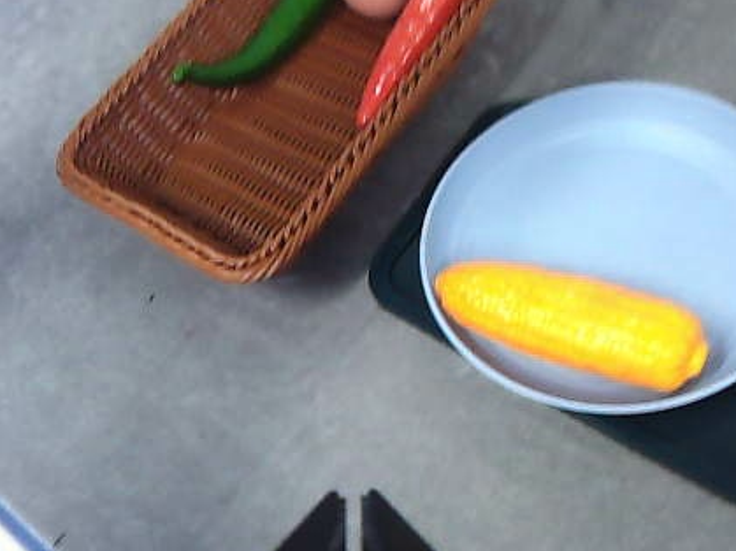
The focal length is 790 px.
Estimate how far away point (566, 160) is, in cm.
47.0
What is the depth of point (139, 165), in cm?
54.6
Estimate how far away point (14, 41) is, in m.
0.687
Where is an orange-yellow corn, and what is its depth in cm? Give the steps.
Pixel: (591, 325)
Endpoints: (436, 280), (705, 358)
Size in the image = √((705 - 436)² + (358 - 280)²) = 280 px
Real size ≈ 13.6 cm
Distance = focal length × real size / size in the image = 790 × 13.6 / 280 = 38.4 cm
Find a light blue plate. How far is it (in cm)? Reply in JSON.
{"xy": [638, 185], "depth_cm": 45.4}
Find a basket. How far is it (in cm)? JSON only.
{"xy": [232, 176], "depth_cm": 53.6}
